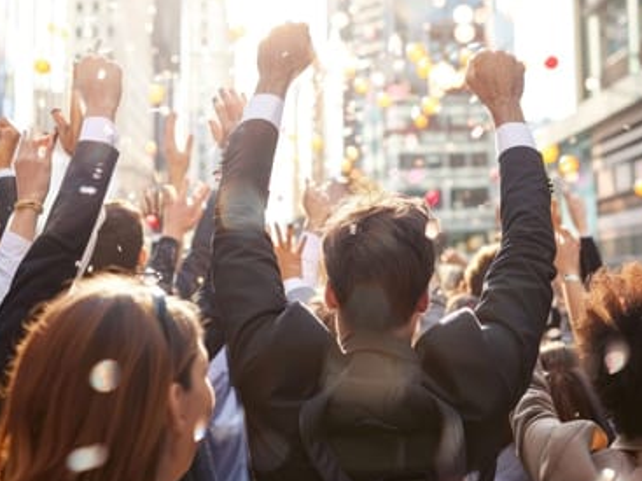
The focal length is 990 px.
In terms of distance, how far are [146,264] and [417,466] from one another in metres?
2.74

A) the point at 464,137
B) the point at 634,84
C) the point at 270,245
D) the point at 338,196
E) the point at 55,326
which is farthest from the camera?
the point at 464,137

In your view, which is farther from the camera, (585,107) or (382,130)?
(382,130)

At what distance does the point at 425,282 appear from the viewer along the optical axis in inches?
78.4

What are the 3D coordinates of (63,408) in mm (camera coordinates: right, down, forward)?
(-362, 236, 1399)

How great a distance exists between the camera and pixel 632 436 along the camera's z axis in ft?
6.73

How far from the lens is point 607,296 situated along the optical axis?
2194mm

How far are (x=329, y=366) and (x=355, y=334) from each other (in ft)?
0.28

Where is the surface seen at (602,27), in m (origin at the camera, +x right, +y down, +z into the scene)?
(7.50, -5.68, 26.06)

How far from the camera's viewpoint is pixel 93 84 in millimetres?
2476

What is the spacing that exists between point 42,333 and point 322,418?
23.8 inches

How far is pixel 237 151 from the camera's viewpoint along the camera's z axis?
208 cm

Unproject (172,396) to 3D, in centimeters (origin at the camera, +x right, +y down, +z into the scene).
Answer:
(-22, 23, 148)

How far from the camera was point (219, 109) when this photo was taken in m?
3.14

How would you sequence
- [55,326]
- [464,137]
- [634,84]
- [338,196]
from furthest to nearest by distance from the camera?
[464,137]
[634,84]
[338,196]
[55,326]

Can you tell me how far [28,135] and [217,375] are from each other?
168cm

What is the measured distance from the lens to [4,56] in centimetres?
2953

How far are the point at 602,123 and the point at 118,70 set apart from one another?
24.3 meters

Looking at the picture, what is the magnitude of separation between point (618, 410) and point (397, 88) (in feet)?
251

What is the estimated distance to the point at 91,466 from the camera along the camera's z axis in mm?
1391

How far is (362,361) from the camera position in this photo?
193 cm

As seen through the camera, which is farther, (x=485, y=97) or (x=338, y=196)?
(x=338, y=196)

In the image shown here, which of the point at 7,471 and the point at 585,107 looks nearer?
the point at 7,471
